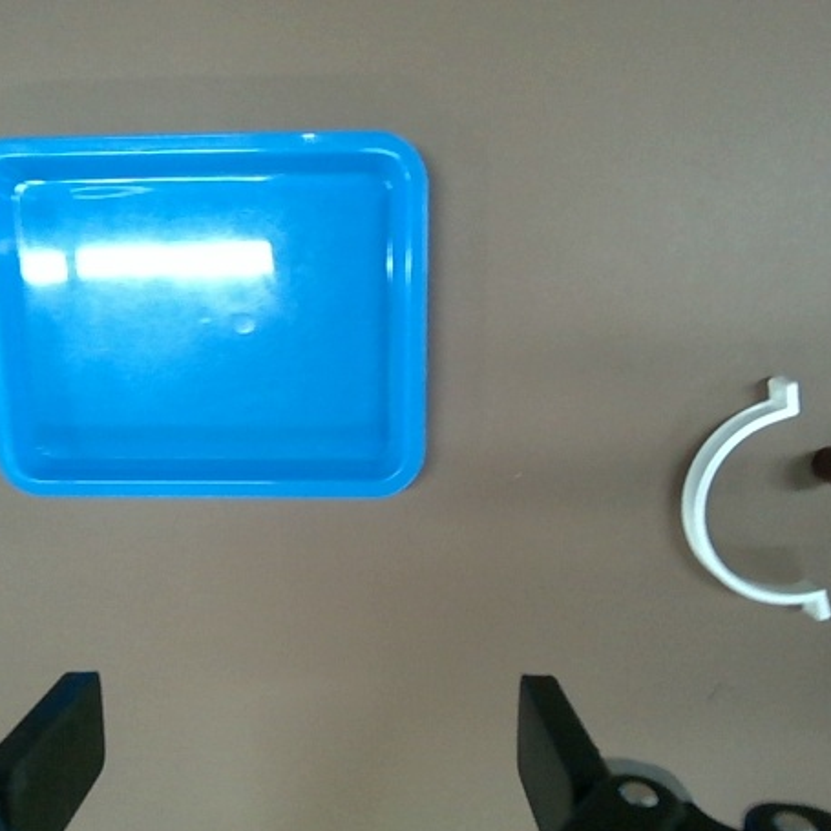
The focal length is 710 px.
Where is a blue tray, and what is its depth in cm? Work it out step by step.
Pixel: (199, 302)
Edges: (197, 136), (197, 494)
Apparent size = 494 - 136 = 358 px
Real size ≈ 26.1 cm
Distance = focal length * real size / apparent size = 710 * 26.1 / 358 = 51.8 cm
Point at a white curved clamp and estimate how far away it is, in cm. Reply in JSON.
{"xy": [780, 406], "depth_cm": 52.8}
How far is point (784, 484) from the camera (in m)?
0.56
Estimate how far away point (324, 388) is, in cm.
55.5
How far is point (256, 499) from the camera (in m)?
0.58
